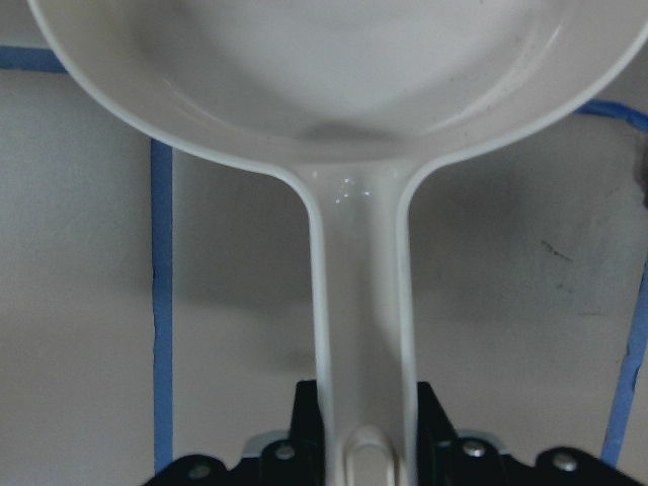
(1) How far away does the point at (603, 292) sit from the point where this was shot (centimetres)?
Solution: I'd say 23.1 centimetres.
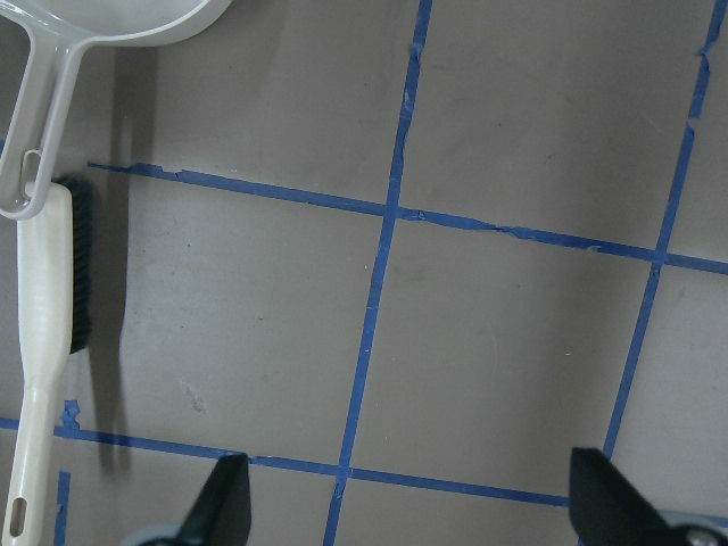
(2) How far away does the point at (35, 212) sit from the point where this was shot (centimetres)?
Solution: I'd say 35.8 centimetres.
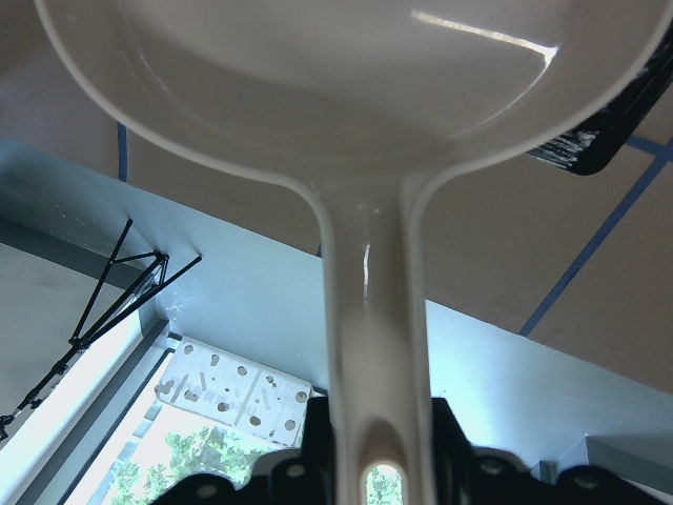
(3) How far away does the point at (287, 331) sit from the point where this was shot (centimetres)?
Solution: I'd say 180.2 centimetres.
